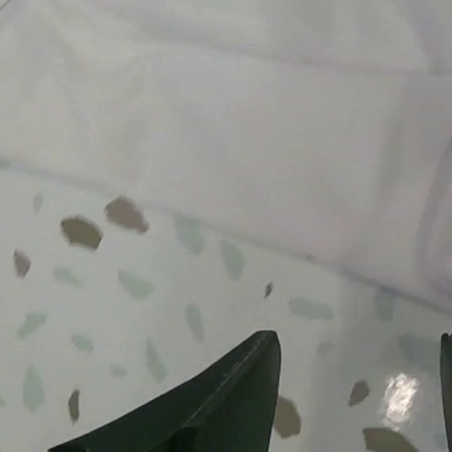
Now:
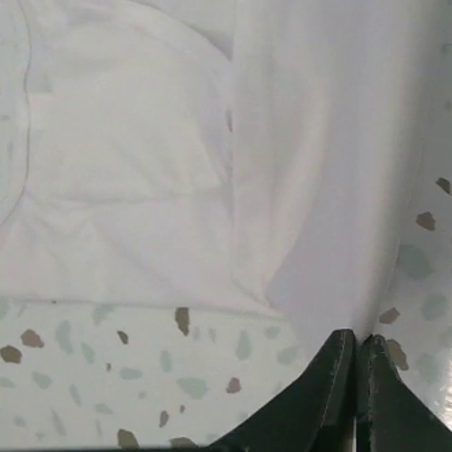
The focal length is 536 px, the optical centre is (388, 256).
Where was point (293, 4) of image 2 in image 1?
out of view
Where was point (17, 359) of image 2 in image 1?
[92, 242]
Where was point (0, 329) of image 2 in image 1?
[68, 187]
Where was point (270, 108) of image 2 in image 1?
out of view
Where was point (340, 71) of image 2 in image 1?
out of view
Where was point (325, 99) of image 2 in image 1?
out of view
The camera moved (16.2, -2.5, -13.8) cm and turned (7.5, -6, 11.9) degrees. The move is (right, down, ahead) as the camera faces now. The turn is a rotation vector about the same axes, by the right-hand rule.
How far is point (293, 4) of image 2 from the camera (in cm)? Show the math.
Same point in image 1: out of view, so can't triangulate
Depth ≈ 28.9 cm
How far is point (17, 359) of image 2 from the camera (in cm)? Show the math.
Same point in image 1: (92, 242)
Lens distortion: too large to triangulate
Depth ≈ 36.4 cm
